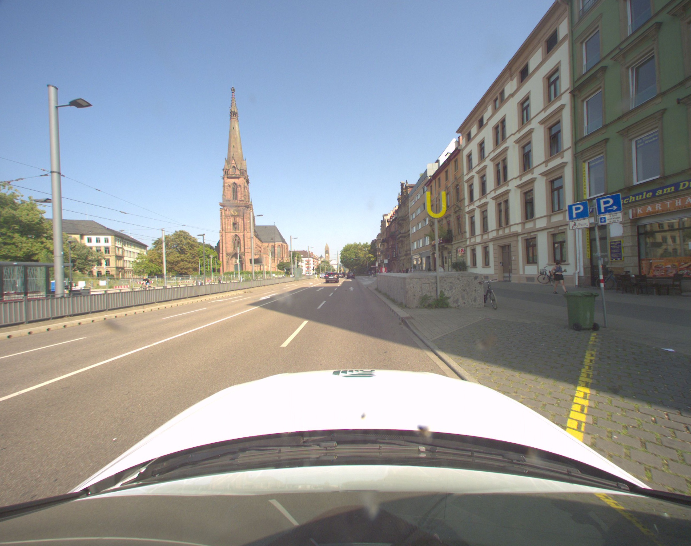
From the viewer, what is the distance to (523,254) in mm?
19997

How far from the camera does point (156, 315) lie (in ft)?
37.1

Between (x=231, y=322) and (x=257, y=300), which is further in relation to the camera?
(x=257, y=300)

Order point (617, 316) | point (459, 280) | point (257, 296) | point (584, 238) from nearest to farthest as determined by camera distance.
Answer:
point (617, 316) < point (459, 280) < point (584, 238) < point (257, 296)

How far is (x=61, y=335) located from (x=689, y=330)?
1642 cm

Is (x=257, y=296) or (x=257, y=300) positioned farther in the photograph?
(x=257, y=296)

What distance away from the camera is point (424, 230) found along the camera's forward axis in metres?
45.5

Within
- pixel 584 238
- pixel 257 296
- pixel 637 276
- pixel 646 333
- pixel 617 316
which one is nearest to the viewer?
pixel 646 333

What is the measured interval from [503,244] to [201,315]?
2302cm

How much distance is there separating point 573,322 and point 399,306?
5301mm

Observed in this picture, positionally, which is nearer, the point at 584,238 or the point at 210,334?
the point at 210,334

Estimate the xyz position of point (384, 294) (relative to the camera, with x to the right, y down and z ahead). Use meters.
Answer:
(2.08, 1.43, 15.86)

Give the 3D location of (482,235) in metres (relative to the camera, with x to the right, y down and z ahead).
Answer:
(13.23, -3.58, 25.81)

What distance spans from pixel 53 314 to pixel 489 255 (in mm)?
28841

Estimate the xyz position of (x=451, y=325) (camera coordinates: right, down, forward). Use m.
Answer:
(2.72, 1.43, 6.94)

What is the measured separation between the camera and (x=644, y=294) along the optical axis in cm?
1094

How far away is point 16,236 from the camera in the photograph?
155ft

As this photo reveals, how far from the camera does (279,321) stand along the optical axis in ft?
28.0

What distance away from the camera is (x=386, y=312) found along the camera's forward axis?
1009cm

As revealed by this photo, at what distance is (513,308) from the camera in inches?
392

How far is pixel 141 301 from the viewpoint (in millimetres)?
13652

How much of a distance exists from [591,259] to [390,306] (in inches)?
502

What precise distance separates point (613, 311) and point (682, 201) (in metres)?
6.48
